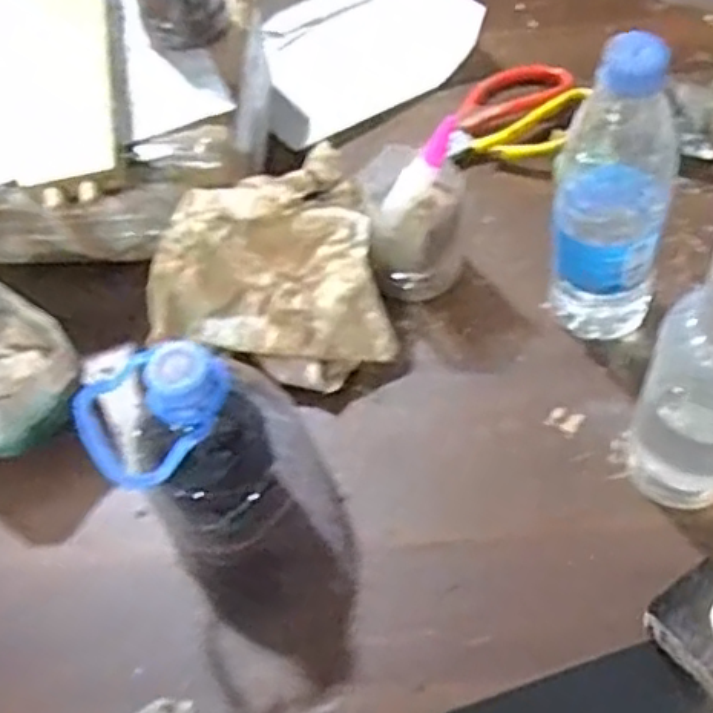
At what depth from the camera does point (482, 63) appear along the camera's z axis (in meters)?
0.73

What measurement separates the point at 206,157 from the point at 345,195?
3.69 inches

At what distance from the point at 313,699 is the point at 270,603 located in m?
0.06

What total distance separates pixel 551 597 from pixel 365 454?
138 millimetres

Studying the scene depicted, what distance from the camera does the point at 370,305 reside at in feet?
1.82

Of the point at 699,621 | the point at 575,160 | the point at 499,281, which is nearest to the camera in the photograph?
the point at 699,621

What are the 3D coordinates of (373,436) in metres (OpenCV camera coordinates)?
(0.011, 0.050, 0.555)

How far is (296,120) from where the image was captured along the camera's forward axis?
0.70m

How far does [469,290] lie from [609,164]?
0.16 meters

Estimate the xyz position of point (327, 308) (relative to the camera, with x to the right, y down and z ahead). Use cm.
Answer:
(-1.8, -3.0, 55.1)

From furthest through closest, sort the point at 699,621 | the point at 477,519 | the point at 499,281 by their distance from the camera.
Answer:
the point at 499,281 > the point at 477,519 > the point at 699,621

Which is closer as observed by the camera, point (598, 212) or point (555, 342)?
point (598, 212)

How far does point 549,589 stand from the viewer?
0.50 metres

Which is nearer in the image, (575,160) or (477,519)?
(575,160)

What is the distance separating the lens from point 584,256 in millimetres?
514

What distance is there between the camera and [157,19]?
596 millimetres

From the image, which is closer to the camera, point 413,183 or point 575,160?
point 575,160

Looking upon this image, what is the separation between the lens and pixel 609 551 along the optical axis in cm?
50.1

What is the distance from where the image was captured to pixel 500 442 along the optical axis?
0.55m

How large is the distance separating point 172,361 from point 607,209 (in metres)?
0.25

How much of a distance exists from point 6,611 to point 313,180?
318mm

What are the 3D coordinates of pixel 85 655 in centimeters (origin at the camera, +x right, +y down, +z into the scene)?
(-14.9, 16.4, 49.8)

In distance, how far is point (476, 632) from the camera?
1.604ft
